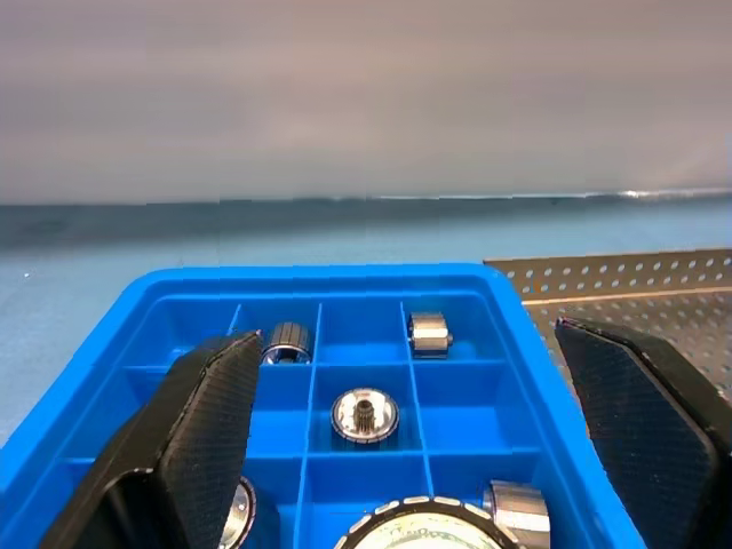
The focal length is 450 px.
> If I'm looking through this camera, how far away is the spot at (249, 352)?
9.6cm
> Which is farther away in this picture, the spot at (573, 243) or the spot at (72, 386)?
the spot at (573, 243)
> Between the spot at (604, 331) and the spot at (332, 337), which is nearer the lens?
the spot at (604, 331)
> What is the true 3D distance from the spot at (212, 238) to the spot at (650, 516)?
51.1cm
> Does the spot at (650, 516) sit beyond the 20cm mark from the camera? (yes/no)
no
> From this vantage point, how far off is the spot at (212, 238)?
52.3cm
